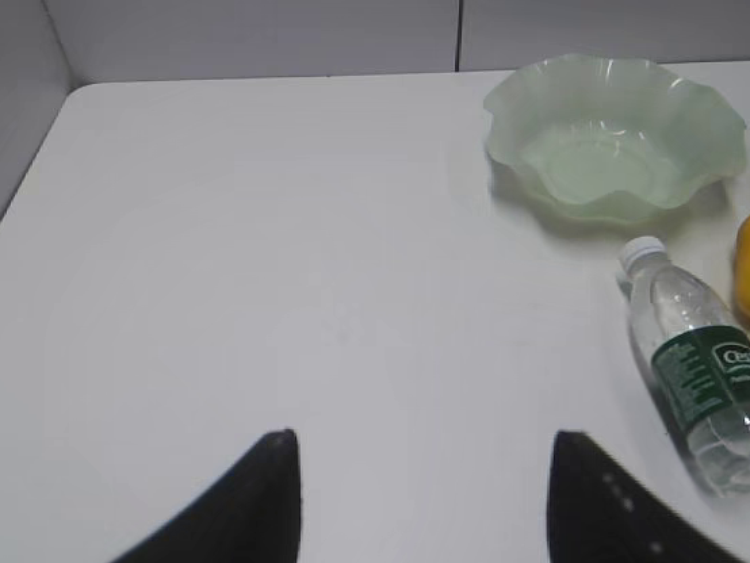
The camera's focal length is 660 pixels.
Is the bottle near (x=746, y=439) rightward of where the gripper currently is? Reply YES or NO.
YES
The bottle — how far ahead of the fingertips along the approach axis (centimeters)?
19.9 centimetres
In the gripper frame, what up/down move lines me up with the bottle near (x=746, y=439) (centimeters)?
11.9 centimetres down
